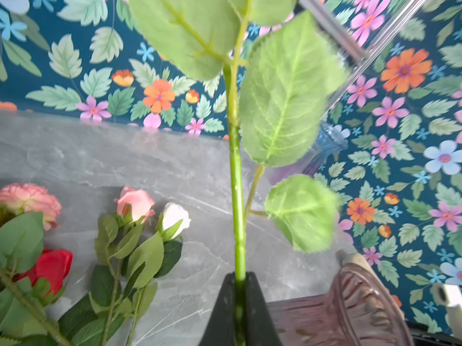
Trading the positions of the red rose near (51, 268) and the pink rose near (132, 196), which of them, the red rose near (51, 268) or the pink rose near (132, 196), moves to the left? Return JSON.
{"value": "the pink rose"}
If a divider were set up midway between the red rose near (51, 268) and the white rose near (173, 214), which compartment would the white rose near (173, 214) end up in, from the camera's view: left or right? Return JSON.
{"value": "right"}
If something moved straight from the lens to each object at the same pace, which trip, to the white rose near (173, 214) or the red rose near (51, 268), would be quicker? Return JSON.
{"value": "the red rose"}
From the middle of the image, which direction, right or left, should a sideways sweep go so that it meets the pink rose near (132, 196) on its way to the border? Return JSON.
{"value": "left"}
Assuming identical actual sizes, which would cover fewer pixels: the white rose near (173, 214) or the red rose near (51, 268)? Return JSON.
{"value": "the white rose"}
